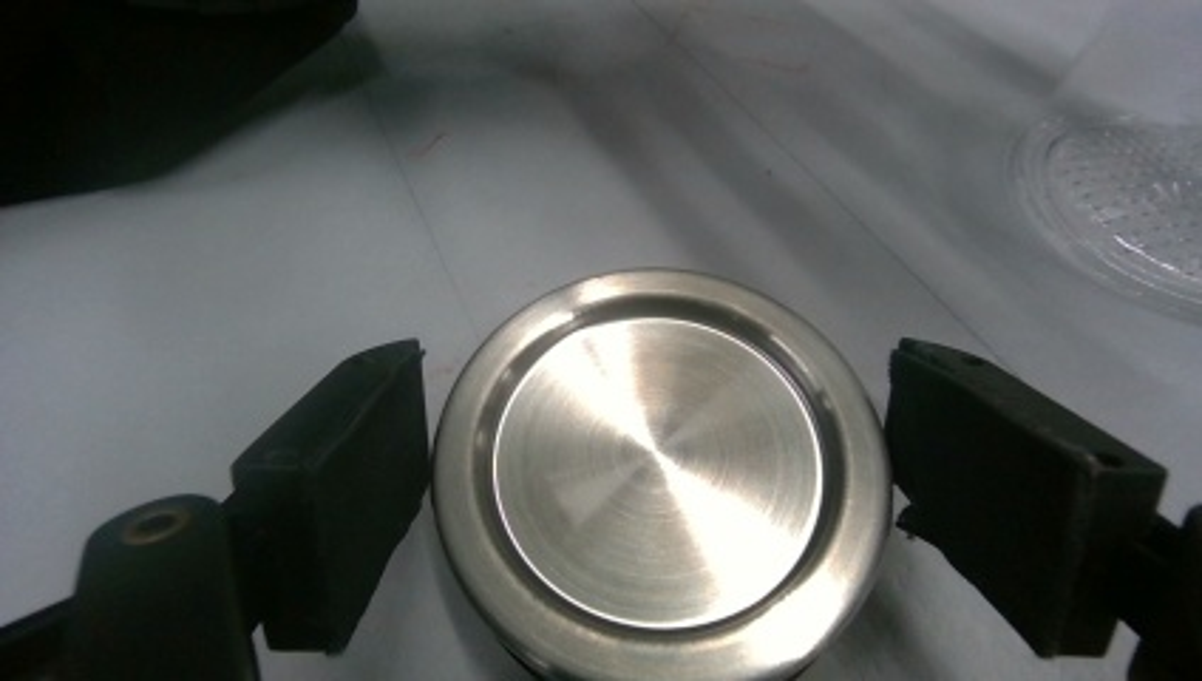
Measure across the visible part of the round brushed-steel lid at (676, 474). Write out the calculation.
Actual size ≈ 5.8 cm
Edge pixels: (438, 470), (888, 478)
Apparent size = √((888 − 438)² + (478 − 470)²) = 450 px
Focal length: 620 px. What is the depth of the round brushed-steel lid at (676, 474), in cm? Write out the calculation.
Depth = focal length × actual size ÷ apparent size = 620 × 5.8 ÷ 450 = 8.0 cm
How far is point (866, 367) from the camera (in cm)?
12.4
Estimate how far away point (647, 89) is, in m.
0.176
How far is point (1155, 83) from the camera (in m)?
0.167
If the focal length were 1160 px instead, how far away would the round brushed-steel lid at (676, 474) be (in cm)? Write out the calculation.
Depth = focal length × actual size ÷ apparent size = 1160 × 5.8 ÷ 450 = 15.0 cm
